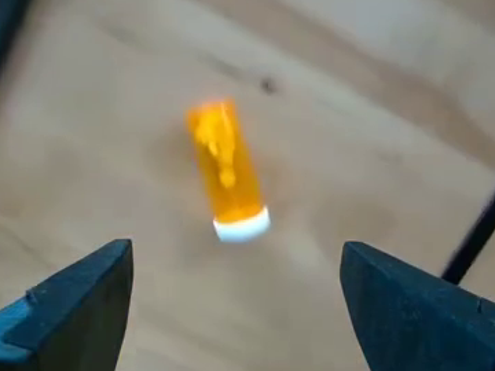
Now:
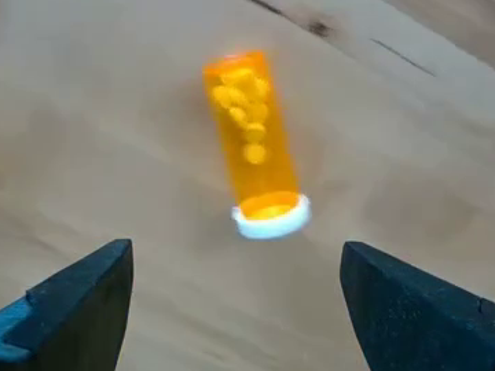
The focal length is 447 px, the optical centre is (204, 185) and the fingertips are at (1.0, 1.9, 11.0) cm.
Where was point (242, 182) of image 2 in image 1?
[218, 201]
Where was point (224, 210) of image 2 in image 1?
[204, 226]
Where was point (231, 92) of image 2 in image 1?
[208, 131]
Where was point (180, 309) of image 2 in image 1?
[170, 318]
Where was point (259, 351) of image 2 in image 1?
[241, 355]
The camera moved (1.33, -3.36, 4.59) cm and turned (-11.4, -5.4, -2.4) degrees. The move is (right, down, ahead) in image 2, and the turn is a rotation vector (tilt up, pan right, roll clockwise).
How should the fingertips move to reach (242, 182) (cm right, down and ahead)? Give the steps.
Same point in image 1: (218, 201)
Lens distortion: small
Corrected for the turn = (218, 201) rotated by (11.4, 5.4, 2.4) degrees = (262, 113)
Shift in y = 113 − 182 = -69 px
Pixels from centre = 113 − 185 = -72 px
Depth = (focal length × move down − pixels from centre × move ahead) / shift = (447 × (-3.36) − (-72) × 4.59) / (-69) = (-1501.92 − (-330.48)) / (-69) = -1171.44 / (-69) = 17.0 cm
Right of the camera = (x − centre x) × depth / focal length = (242 − 204) × 17.0 / 447 = 1.4 cm
Down from the camera = (y − centre y) × depth / focal length = (182 − 185) × 17.0 / 447 = -0.1 cm
Offset = (right, down, depth) − fingertips = (1.4, -0.1, 17.0) − (1.0, 1.9, 11.0) = (0.4, -2.0, 6.0) cm
Between the fingers? no
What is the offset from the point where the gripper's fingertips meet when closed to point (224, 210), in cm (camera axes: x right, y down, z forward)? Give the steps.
Same point in image 1: (204, 226)
Lens distortion: small
Corrected for the turn = (204, 226) rotated by (11.4, 5.4, 2.4) degrees = (247, 138)
Shift in y = 138 − 210 = -72 px
Pixels from centre = 138 − 185 = -47 px
Depth = (focal length × move down − pixels from centre × move ahead) / shift = (447 × (-3.36) − (-47) × 4.59) / (-72) = (-1501.92 − (-215.73)) / (-72) = -1286.19 / (-72) = 17.9 cm
Right of the camera = (x − centre x) × depth / focal length = (224 − 204) × 17.9 / 447 = 0.8 cm
Down from the camera = (y − centre y) × depth / focal length = (210 − 185) × 17.9 / 447 = 1.0 cm
Offset = (right, down, depth) − fingertips = (0.8, 1.0, 17.9) − (1.0, 1.9, 11.0) = (-0.2, -0.9, 6.9) cm
Between the fingers? no
